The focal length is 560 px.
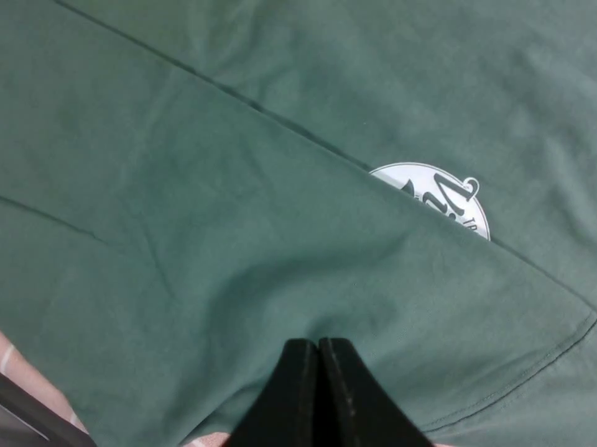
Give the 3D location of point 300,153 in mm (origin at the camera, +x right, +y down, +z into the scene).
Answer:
(1, -36, 294)

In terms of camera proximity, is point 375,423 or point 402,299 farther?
point 402,299

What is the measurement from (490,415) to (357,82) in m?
0.181

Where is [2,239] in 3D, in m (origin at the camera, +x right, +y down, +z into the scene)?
(-0.160, 0.009, 0.306)

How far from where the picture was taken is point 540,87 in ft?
0.939

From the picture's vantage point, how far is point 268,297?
0.289 m

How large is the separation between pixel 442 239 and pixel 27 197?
22.1 cm

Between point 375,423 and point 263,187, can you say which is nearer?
point 375,423

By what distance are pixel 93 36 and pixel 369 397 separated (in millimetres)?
283

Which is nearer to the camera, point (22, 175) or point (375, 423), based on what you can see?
point (375, 423)

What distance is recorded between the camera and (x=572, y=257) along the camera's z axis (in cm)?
28.0

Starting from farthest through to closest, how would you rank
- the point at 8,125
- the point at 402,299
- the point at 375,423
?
the point at 8,125
the point at 402,299
the point at 375,423

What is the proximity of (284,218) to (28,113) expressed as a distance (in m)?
0.152

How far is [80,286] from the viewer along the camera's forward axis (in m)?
0.301

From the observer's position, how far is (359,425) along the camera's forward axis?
80mm

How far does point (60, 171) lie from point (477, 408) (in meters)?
0.249

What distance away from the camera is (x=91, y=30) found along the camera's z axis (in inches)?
12.19

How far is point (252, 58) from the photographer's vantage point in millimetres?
300

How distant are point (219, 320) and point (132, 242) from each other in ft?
0.203

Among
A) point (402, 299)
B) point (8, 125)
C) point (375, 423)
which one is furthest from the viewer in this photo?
point (8, 125)

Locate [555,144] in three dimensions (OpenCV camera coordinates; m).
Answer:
(0.129, -0.040, 0.284)

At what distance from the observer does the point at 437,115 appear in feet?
0.950

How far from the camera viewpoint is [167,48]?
0.999 feet
